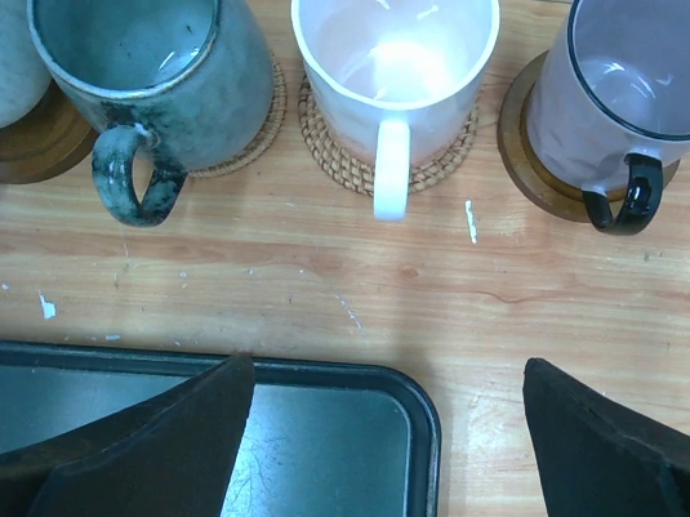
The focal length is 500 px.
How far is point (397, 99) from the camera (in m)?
0.296
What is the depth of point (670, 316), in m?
0.298
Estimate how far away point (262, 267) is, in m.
0.294
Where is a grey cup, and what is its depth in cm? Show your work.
Location: (192, 123)
Endpoints: (84, 116), (263, 38)
Size in pixels = sqrt((263 - 84)**2 + (116 - 38)**2) = 195 px
True size ~ 8.9 cm
Depth = focal length * true size / size in pixels = 500 * 8.9 / 195 = 22.8 cm
